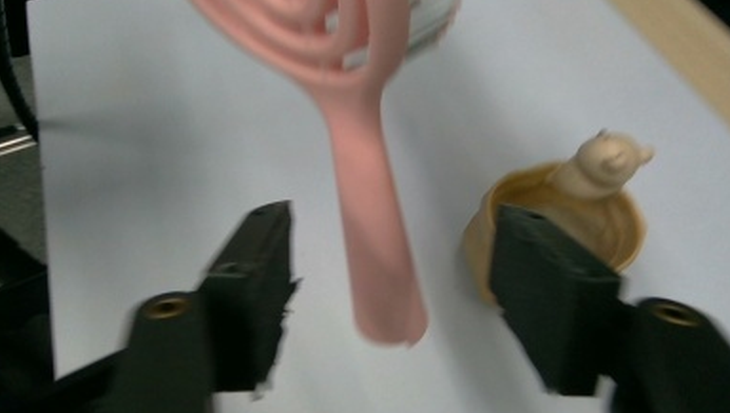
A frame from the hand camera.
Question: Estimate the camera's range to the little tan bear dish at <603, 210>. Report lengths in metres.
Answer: 0.224

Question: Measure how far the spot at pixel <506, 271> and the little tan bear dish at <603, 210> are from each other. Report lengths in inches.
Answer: 6.5

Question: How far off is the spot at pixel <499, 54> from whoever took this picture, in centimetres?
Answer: 35.2

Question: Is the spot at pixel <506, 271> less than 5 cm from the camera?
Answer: No

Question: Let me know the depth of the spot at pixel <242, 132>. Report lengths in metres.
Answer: 0.327

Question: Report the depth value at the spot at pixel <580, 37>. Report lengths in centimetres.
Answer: 35.7

